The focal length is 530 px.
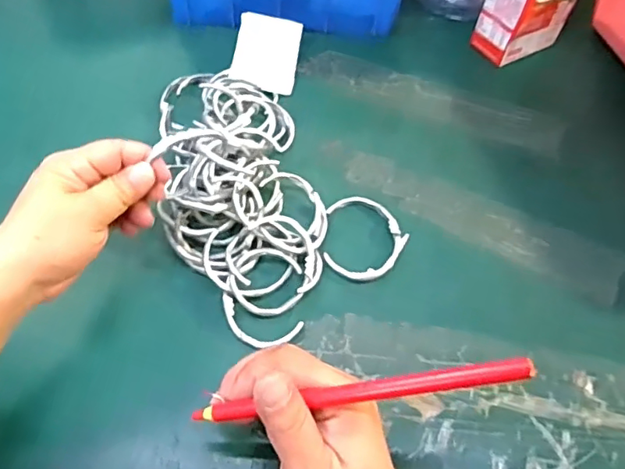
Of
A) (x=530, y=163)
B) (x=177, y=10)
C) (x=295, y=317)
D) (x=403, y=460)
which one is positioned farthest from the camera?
(x=177, y=10)

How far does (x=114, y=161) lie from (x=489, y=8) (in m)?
0.359

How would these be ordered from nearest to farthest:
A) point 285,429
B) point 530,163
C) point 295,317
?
point 285,429, point 295,317, point 530,163

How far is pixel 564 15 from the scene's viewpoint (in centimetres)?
48.8

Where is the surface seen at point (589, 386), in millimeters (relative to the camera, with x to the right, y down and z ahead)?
(164, 89, 368)

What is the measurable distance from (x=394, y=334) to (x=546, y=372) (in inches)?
3.64

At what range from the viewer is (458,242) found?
41.2cm

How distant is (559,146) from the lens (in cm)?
46.8

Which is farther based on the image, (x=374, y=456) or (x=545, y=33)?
(x=545, y=33)

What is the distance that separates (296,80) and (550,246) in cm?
24.3

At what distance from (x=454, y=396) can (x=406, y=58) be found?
0.310m

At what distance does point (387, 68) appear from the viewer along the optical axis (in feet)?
1.658

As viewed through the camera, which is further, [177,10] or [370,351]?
[177,10]

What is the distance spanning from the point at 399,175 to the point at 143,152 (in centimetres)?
21.2

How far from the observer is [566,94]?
0.494 m

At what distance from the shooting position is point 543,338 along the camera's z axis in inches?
15.16

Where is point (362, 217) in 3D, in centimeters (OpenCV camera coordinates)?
(3.5, -1.5, 41.4)

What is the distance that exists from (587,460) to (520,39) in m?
0.339

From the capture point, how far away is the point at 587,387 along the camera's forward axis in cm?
36.8

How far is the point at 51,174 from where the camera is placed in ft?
0.943

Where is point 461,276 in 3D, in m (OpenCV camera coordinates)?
(0.100, 0.027, 0.399)

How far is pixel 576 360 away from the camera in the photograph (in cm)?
37.7

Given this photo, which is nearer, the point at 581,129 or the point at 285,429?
the point at 285,429
